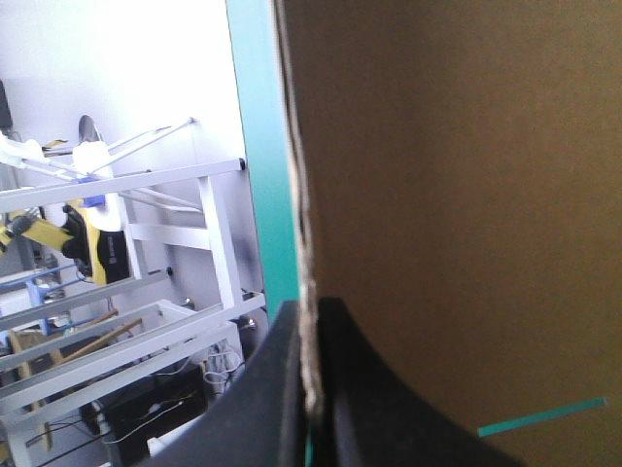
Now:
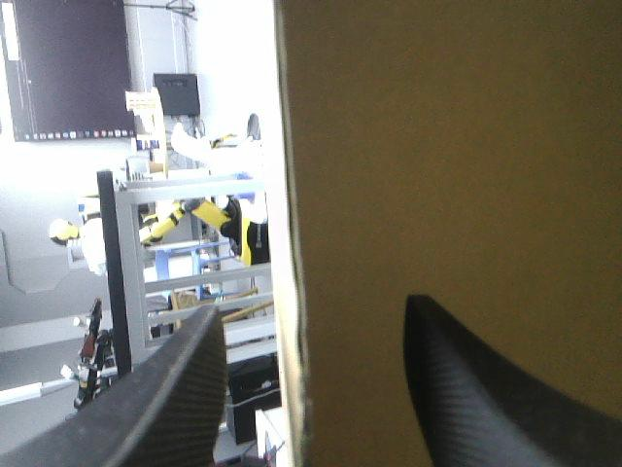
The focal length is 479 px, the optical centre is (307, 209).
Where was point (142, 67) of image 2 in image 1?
out of view
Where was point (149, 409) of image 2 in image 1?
on the gripper
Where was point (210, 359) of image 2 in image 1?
on the gripper
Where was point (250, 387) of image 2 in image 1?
[134, 416]
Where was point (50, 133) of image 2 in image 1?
out of view
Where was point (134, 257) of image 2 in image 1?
out of view
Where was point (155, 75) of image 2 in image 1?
out of view
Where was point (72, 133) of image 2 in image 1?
out of view
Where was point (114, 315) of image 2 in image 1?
out of view
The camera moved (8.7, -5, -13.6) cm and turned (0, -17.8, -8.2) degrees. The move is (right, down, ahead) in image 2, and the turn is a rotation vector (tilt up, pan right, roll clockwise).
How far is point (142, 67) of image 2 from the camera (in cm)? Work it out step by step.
Match in image 1: out of view, so can't triangulate
Depth by eye ≈ 602.9 cm
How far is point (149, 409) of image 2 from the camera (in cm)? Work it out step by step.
Match in image 1: it moves with the camera, so can't triangulate
Depth by eye ≈ 7.5 cm
